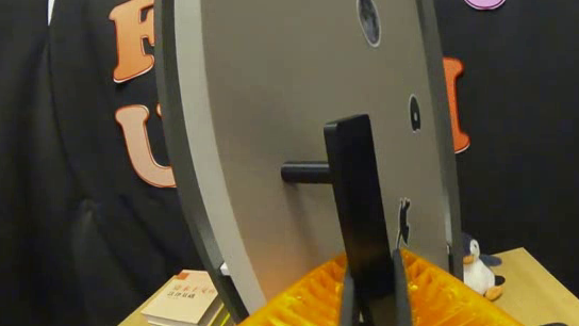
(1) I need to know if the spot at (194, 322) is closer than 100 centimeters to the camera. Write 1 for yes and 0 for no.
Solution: 1
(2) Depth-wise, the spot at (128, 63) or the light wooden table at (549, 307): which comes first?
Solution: The nearer one is the light wooden table at (549, 307).
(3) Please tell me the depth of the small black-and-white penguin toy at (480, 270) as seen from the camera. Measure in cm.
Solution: Around 65.1 centimeters.
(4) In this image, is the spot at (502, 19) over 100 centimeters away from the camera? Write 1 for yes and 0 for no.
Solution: 0
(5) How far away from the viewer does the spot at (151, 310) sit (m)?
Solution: I'd say 0.679 meters.
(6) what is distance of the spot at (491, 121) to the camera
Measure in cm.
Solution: Estimated at 76.8 centimeters.
